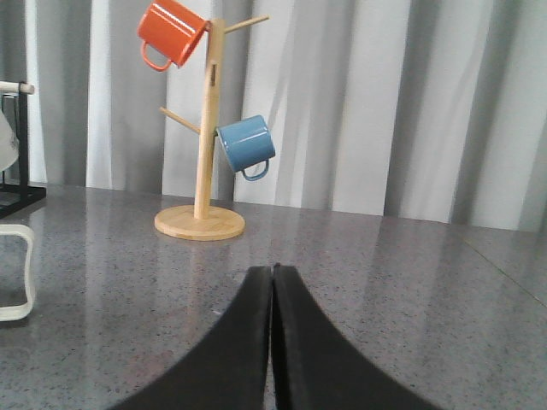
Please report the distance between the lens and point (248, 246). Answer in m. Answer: Maybe 0.568 meters.
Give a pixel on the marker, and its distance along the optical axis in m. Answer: No marker in view, so I can't say.
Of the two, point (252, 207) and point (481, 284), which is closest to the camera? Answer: Point (481, 284), I think.
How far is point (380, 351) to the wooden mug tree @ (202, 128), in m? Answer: About 0.387 meters, straight-line.
